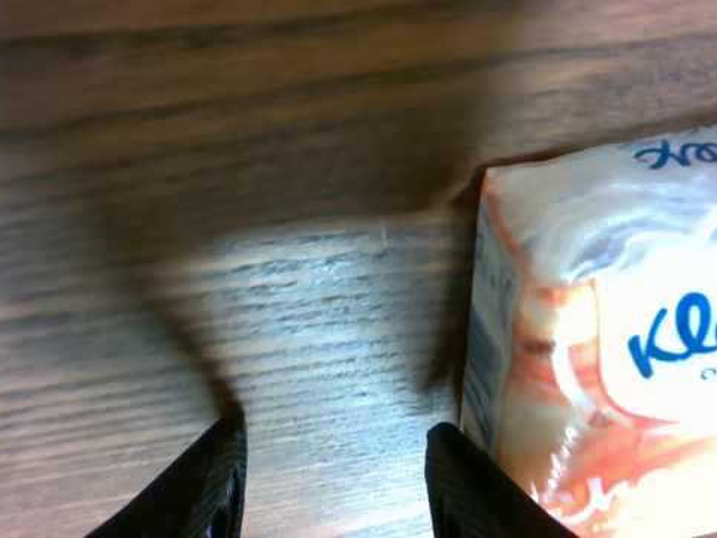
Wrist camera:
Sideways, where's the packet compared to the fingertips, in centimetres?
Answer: Estimate: 3.9 cm to the right.
